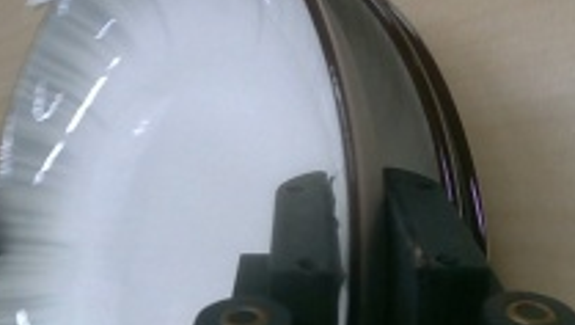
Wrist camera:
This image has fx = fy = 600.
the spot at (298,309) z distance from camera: 7 cm
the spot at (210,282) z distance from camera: 18 cm
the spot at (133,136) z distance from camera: 21 cm
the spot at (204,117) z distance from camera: 19 cm
